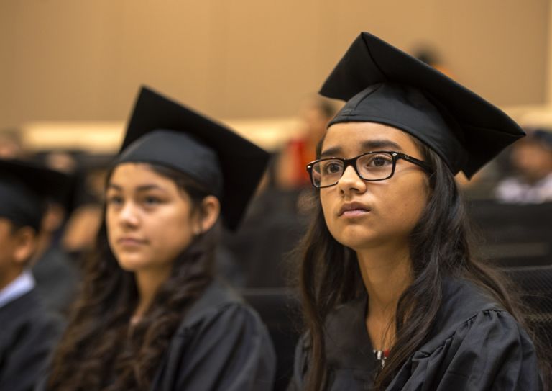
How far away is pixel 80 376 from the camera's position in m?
4.98

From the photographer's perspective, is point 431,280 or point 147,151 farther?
point 147,151

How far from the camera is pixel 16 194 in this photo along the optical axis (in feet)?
20.6

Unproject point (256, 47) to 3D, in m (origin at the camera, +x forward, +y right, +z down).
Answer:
(18.16, -0.24, -1.77)

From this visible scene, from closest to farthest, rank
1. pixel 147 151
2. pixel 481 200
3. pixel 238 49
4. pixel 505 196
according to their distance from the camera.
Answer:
pixel 147 151 → pixel 481 200 → pixel 505 196 → pixel 238 49

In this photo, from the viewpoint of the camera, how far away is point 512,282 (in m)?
3.77

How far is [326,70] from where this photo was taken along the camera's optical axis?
17.5 m

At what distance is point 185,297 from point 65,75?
45.9ft

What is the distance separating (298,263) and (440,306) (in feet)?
2.51

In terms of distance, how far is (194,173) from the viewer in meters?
5.14

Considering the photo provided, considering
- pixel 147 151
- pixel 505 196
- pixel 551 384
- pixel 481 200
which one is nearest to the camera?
pixel 551 384

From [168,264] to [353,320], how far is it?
1517 mm

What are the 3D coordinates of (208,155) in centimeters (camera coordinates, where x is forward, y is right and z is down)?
(529, -23, -14)

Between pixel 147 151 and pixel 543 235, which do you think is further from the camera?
pixel 543 235

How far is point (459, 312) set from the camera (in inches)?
126

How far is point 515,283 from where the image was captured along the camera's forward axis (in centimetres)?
388

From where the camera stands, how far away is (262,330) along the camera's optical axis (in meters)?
4.69

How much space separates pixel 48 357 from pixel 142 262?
0.86 m

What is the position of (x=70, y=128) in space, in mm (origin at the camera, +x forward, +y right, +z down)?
(18344, -2490, -808)

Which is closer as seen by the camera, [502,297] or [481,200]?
[502,297]

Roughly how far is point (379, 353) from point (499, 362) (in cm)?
64

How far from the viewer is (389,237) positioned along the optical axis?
11.4ft

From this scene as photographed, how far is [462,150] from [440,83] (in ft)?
0.88
